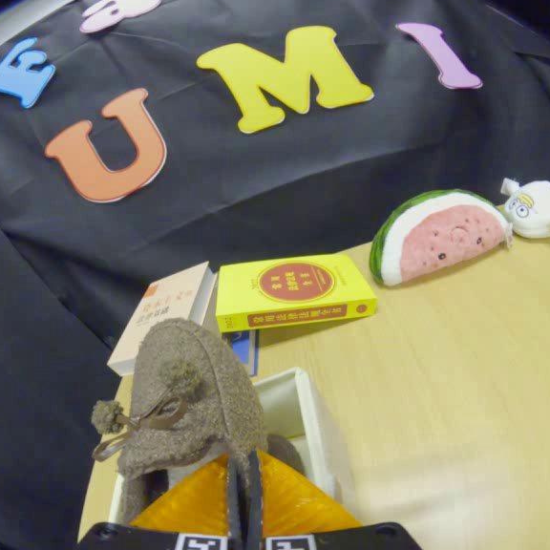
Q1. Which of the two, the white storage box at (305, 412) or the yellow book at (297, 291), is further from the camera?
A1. the yellow book

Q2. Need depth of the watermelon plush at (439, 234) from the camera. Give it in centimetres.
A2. roughly 45.6 cm

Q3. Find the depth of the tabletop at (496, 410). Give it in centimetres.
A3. roughly 27.6 cm

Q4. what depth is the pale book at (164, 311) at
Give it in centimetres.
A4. roughly 58.3 cm

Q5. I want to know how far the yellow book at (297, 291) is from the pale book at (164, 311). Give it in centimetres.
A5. roughly 25.9 cm

